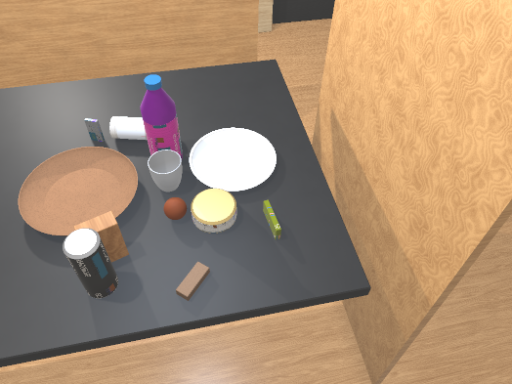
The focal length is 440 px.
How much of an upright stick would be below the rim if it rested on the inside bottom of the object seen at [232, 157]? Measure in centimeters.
about 1 cm
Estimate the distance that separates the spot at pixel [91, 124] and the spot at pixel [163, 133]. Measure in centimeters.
about 19 cm
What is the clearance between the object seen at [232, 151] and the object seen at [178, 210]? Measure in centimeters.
about 6 cm
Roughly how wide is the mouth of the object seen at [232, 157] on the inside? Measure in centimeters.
about 17 cm
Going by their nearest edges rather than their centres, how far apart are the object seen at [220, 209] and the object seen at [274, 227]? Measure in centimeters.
about 5 cm
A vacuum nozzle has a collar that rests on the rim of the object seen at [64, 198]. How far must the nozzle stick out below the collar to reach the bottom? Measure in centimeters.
about 3 cm
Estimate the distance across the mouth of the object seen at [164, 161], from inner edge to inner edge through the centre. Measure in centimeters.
about 6 cm
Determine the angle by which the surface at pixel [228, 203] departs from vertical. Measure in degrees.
about 89 degrees
